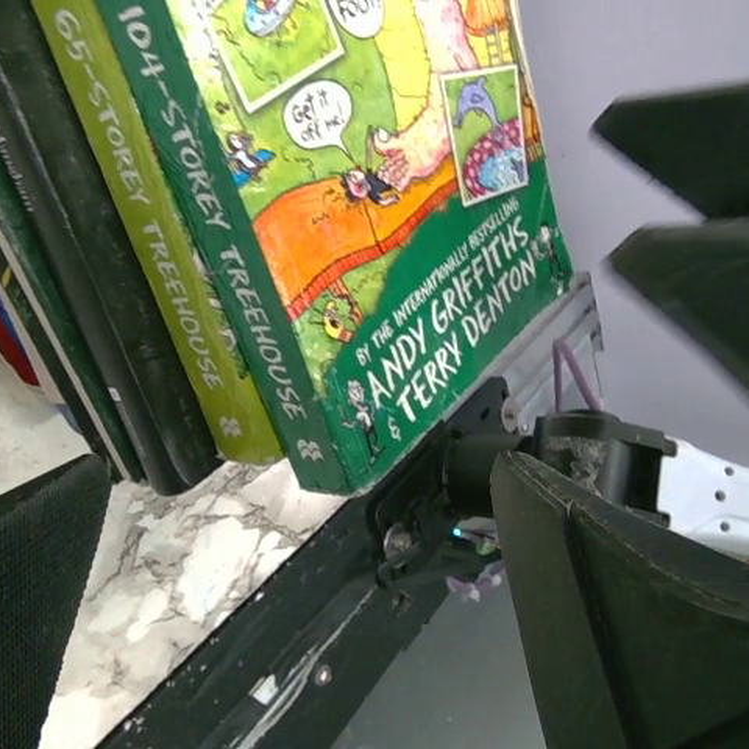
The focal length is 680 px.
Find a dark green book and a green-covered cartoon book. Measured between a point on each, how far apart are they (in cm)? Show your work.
Dark green book: pixel (14, 94), depth ~ 15.3 cm
Green-covered cartoon book: pixel (340, 110), depth ~ 16.4 cm
Gap in the image plane ~ 7.5 cm
Depth gap = 16.4 - 15.3 = 1.1 cm
Total distance = sqrt(gap in the image plane**2 + depth gap**2) = sqrt(7.5**2 + 1.1**2) = 7.6 cm
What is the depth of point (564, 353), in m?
0.667
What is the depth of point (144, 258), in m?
0.173
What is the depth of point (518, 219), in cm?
22.7
